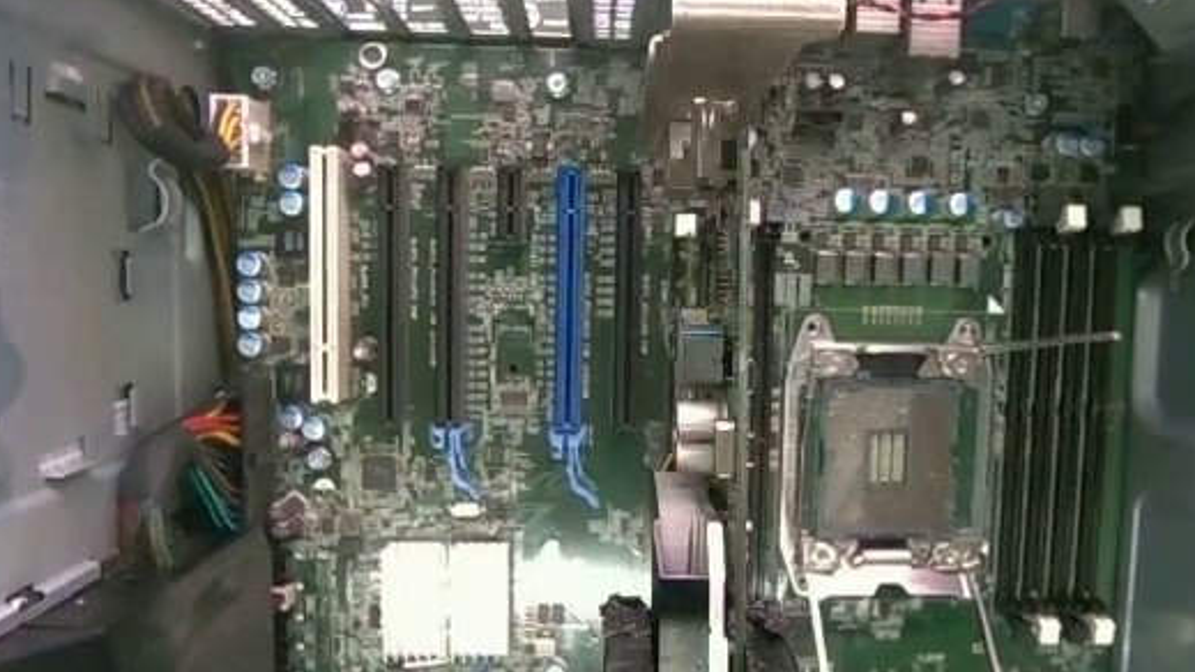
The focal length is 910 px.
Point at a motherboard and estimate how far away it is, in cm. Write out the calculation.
Location: (507, 318)
Edges: (274, 386), (1126, 369)
Apparent size = √((1126 − 274)² + (386 − 369)²) = 852 px
Real size ≈ 30.7 cm
Depth = focal length × real size ÷ apparent size = 910 × 30.7 ÷ 852 = 32.8 cm
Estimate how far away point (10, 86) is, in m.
0.205
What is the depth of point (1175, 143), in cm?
30.8
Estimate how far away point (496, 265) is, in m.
0.318
